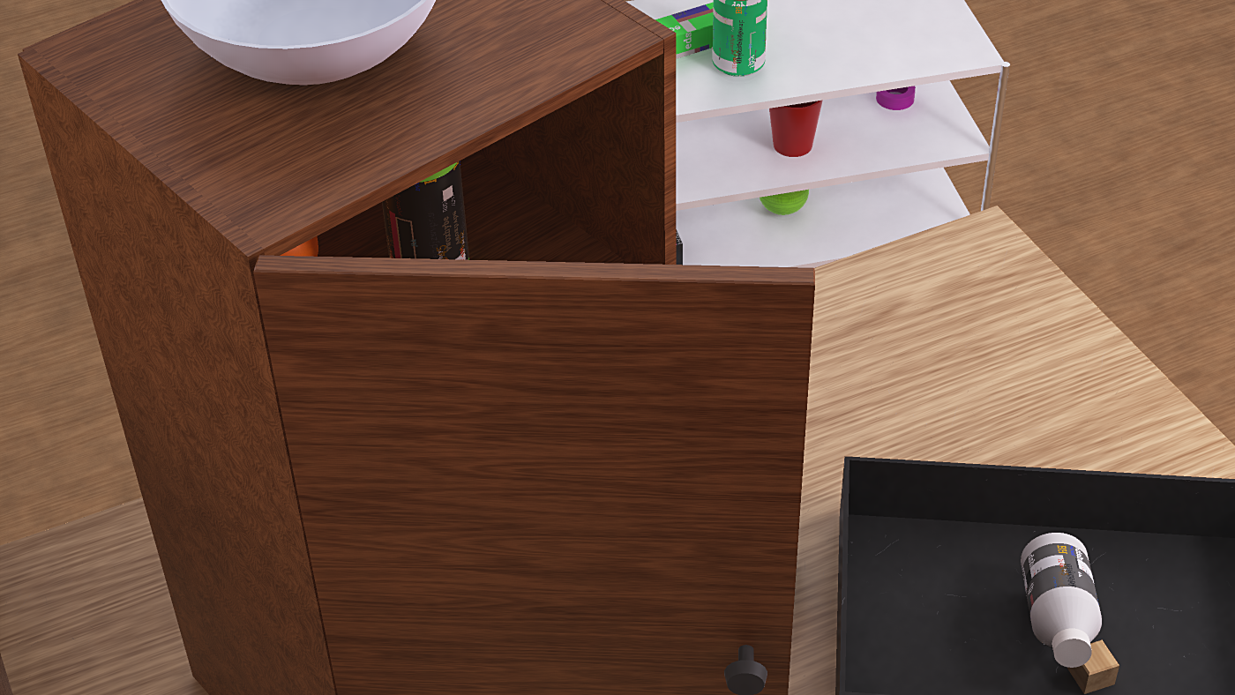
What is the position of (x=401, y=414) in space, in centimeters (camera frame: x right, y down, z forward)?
(-12.5, 3.9, 112.7)

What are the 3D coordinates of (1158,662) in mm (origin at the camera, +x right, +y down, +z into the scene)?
(456, 266, 1635)

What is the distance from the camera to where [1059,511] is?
1731mm

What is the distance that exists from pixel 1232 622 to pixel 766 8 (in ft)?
3.397

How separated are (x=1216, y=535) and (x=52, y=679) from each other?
1026mm

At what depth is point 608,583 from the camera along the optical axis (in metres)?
1.222

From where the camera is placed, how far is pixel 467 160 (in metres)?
1.462

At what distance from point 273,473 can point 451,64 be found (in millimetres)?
277

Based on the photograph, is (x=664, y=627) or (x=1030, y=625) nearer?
(x=664, y=627)

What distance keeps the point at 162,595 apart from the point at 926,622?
2.199 ft

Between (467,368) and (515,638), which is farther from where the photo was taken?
(515,638)

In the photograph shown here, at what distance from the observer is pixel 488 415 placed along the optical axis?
112.4cm

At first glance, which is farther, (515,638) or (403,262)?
(515,638)

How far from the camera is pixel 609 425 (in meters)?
1.124

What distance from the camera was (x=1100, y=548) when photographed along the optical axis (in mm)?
1728

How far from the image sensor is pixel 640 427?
1123 mm

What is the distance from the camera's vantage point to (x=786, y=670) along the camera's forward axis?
1.273 metres

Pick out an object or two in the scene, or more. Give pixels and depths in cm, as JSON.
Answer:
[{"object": "bottle", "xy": [1061, 596], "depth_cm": 158.6}]
